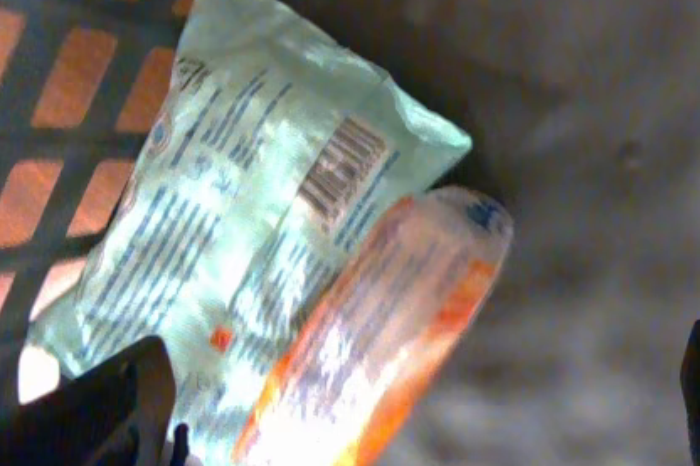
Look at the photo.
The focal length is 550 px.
viewer distance to the pale green packet:
135 mm
the pale green packet left/right of gripper:
left
Camera frame vertical offset sign from the tool axis for the pale green packet:
up
